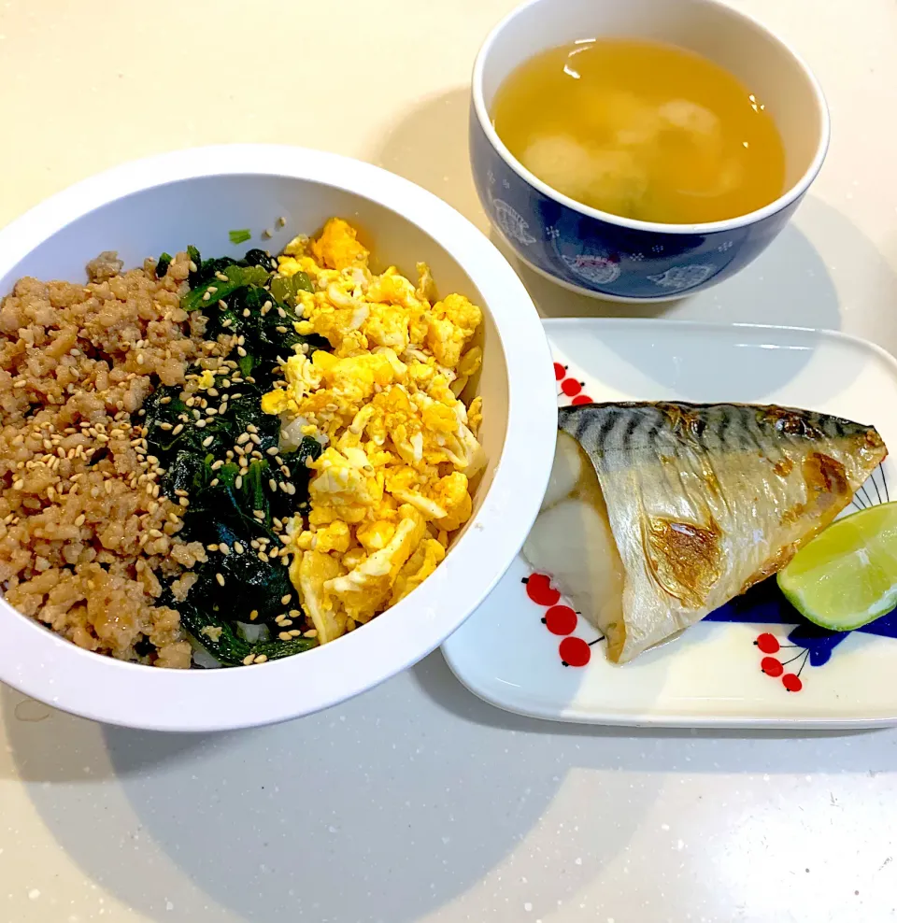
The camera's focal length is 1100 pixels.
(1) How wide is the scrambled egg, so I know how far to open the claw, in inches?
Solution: About 2.4in.
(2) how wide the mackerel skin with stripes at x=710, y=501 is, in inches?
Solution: Around 2.6in across.
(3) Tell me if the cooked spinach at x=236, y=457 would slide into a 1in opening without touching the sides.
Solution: No.
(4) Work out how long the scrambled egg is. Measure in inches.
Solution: 4.3in, roughly.
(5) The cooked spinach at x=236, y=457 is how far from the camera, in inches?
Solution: The cooked spinach at x=236, y=457 sits about 12.3in away.
